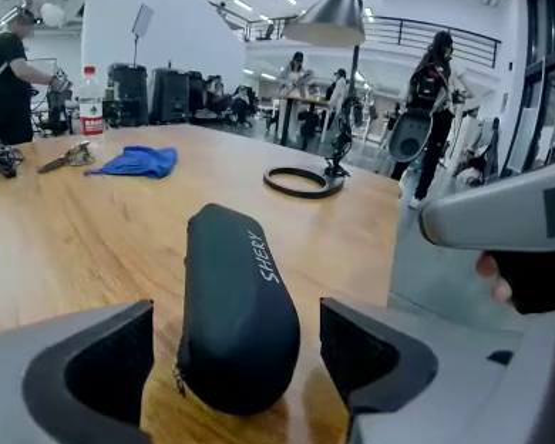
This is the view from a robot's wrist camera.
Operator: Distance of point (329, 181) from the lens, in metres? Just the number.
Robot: 0.450
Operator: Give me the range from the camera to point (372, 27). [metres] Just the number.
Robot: 4.099
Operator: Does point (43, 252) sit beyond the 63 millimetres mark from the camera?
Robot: Yep.
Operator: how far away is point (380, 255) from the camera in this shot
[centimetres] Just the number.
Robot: 27.7
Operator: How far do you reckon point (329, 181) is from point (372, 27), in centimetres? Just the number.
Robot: 644.7
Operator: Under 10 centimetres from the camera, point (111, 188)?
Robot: Nope.
